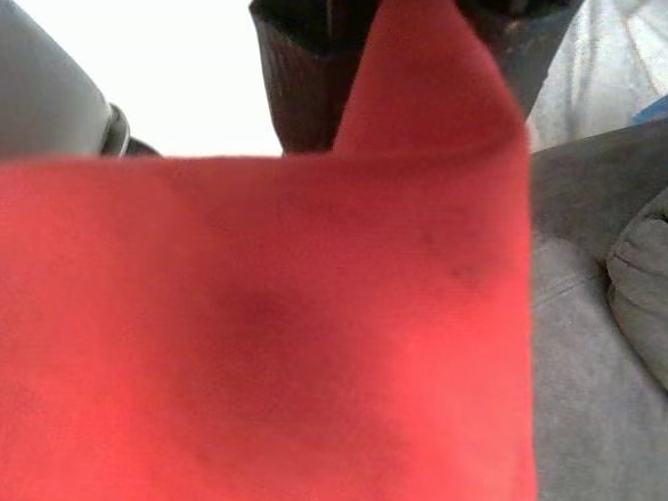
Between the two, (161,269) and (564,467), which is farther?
(564,467)

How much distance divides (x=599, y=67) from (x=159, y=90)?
769mm

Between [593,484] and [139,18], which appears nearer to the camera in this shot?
[593,484]

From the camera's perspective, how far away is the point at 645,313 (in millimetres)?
291

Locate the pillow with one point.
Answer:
(258, 354)

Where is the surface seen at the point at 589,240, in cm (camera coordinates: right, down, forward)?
(19.5, -0.8, 33.7)

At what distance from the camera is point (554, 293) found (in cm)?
33.0

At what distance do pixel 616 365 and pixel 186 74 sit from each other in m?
0.586

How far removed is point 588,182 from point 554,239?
9.9 centimetres

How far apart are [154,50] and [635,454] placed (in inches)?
26.37

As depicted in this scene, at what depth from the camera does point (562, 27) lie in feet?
0.220

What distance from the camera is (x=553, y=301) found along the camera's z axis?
328 millimetres

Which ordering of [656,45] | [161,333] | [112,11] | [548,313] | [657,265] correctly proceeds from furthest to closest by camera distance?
[656,45]
[112,11]
[548,313]
[657,265]
[161,333]

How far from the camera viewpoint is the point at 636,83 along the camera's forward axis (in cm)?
85.2

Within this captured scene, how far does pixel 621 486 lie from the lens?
31.3cm

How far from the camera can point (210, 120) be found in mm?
614

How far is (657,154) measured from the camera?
0.385 metres

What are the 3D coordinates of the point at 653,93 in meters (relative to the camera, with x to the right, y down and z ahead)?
(0.629, -0.310, 0.867)
